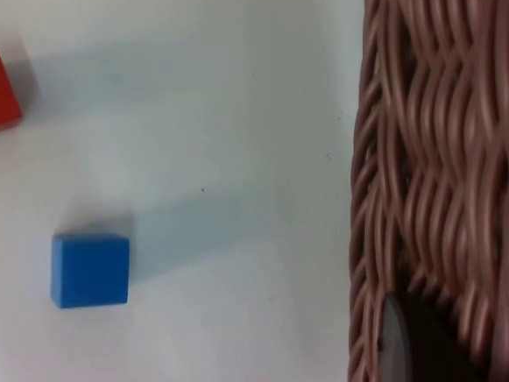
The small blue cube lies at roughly 23.0 centimeters from the camera.
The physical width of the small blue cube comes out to 3.3 centimeters.
